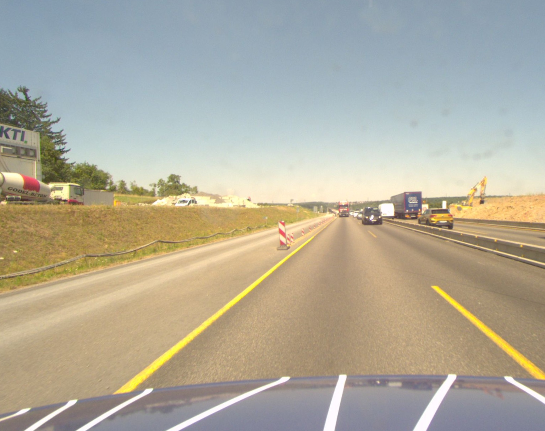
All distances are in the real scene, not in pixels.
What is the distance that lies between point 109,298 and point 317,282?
442 cm

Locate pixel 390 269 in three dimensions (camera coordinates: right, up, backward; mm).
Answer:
(3270, -1478, -8360)

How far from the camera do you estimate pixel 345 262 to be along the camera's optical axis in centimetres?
998

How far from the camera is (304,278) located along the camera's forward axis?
26.6ft

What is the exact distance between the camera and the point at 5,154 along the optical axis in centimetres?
3647

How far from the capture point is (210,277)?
9.36 m

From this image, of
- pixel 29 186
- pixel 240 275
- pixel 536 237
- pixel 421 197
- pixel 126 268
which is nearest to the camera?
pixel 240 275

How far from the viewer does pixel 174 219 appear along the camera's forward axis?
2690cm

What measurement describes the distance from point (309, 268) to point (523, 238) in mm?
11966

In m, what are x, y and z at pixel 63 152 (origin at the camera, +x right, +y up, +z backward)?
(-42.43, 13.49, -80.34)

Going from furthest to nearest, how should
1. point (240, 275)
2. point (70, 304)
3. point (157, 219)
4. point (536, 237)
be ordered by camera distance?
point (157, 219) > point (536, 237) > point (240, 275) > point (70, 304)

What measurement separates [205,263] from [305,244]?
5720 mm

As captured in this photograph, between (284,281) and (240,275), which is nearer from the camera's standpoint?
(284,281)

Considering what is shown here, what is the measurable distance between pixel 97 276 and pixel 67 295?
8.42 ft

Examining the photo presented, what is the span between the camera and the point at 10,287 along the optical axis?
1000cm

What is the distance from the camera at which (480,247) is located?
33.2ft

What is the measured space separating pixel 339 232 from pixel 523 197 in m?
68.1

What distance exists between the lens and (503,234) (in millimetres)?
15720

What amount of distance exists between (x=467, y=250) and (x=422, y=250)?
1659mm

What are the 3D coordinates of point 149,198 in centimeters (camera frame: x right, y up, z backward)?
(-2451, 350, -7605)

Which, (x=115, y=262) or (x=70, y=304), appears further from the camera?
(x=115, y=262)

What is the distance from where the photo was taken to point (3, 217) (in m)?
15.6

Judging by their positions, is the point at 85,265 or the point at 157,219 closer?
the point at 85,265
